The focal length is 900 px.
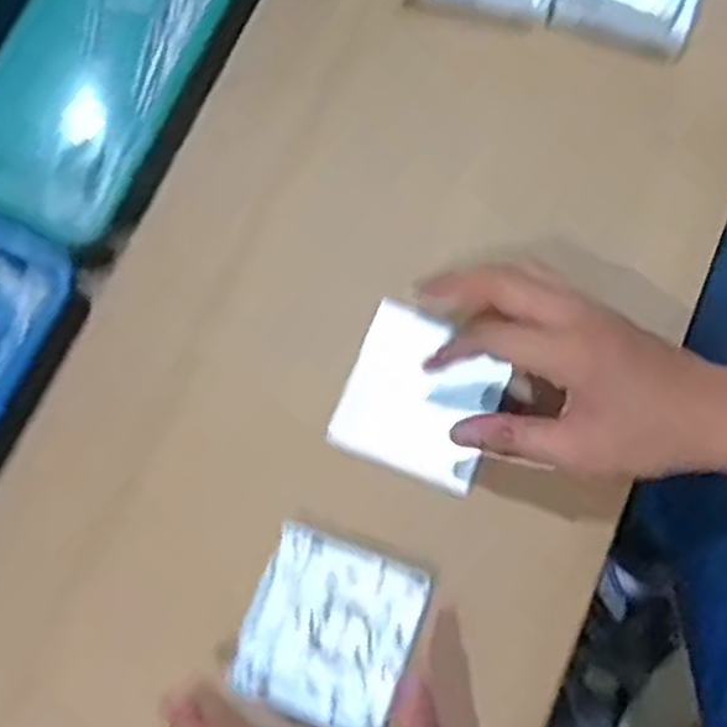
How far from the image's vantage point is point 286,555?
514 mm

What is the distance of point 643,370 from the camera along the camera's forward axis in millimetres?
439

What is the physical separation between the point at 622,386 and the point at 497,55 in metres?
0.26

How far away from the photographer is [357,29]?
1.968 ft

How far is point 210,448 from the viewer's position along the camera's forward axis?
2.066 feet

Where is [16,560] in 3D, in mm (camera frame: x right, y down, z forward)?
(-213, 121, 589)

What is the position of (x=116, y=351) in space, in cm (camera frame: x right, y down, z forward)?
(-16.6, -0.9, 63.0)

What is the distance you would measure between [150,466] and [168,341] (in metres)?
0.09

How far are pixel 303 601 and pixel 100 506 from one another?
178 millimetres

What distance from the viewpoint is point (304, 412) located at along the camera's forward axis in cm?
63.6

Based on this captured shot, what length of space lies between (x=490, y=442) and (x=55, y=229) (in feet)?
0.93

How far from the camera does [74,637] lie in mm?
590

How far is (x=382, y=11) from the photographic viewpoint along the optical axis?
591 mm

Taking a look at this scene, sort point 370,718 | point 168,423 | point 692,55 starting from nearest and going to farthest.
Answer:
point 370,718, point 692,55, point 168,423

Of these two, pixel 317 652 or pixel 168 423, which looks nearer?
pixel 317 652

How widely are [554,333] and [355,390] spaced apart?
0.436ft

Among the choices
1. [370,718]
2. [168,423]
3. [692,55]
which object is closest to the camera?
[370,718]

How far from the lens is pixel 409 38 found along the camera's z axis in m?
0.59

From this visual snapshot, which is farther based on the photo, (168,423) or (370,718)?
(168,423)

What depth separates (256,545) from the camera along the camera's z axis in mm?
622

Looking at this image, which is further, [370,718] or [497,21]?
[497,21]

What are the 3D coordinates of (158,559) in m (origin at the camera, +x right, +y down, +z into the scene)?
(-0.133, 0.128, 0.615)

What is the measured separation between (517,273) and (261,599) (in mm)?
227
